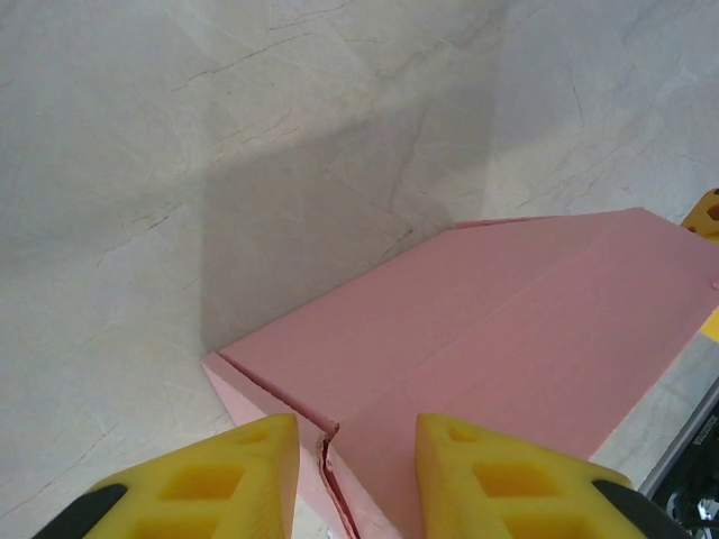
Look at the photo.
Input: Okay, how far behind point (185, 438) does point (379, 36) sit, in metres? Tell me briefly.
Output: Around 0.051 m, I think.
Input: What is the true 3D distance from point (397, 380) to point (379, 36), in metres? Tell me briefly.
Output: I'd say 0.189 m.
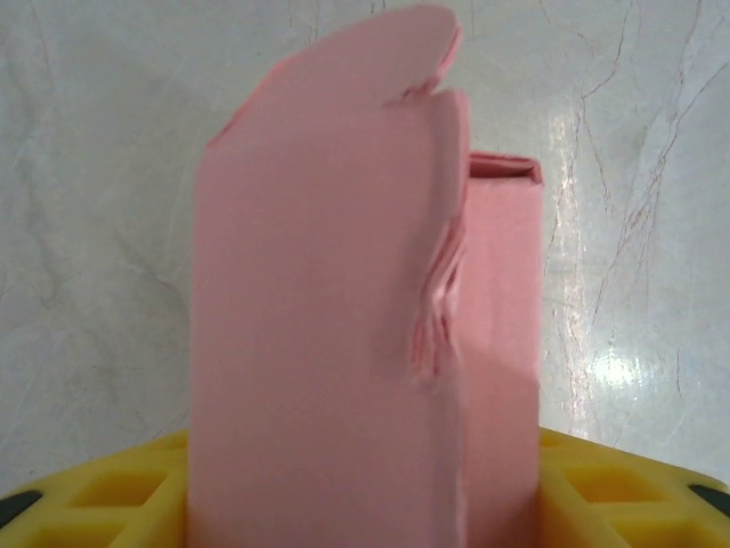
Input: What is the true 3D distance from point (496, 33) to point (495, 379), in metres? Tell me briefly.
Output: I'd say 0.152 m.
